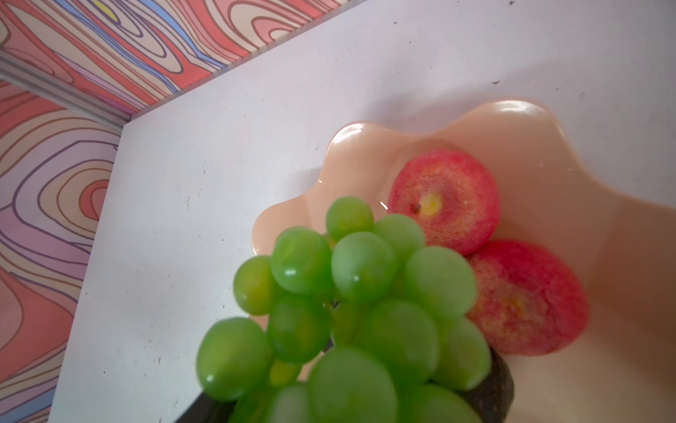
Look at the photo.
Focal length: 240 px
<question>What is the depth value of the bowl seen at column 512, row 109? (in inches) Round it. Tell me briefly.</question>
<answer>Looks like 5 in.</answer>
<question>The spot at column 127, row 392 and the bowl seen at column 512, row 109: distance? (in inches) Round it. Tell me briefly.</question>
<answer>Looks like 20 in.</answer>
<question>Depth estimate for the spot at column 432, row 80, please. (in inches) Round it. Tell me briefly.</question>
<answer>Close to 9 in.</answer>
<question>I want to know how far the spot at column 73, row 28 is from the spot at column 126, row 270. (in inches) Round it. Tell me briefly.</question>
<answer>~15 in</answer>
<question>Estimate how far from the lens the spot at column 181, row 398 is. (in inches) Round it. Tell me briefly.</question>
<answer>About 11 in from the camera.</answer>
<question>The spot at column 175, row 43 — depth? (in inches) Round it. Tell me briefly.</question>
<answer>Estimated at 16 in.</answer>
